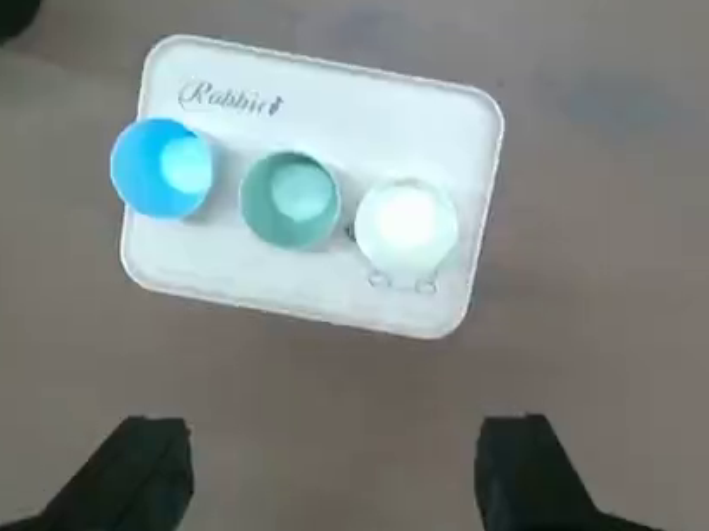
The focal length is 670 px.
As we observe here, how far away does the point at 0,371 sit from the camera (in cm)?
62.5

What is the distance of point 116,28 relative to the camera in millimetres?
559

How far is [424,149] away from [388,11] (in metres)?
0.120

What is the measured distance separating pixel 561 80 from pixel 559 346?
0.237m

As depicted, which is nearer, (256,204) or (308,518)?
(256,204)

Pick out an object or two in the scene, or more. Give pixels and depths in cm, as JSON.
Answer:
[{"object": "cups", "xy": [286, 196], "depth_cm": 55.7}]

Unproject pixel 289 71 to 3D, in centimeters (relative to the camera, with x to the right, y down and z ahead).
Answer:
(-5.5, -16.4, 56.0)

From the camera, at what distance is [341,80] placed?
0.560 m

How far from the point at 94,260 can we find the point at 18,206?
80 millimetres

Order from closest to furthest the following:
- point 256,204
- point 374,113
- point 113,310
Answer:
point 256,204
point 374,113
point 113,310

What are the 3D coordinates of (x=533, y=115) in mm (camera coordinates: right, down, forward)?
(154, -129, 562)

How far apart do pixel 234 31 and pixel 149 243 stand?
0.197m

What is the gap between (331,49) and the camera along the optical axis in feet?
1.826

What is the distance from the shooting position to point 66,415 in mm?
633

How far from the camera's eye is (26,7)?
539 mm

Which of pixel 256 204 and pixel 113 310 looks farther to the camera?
pixel 113 310

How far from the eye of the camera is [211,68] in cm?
56.1

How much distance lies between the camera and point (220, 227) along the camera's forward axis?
0.589 m
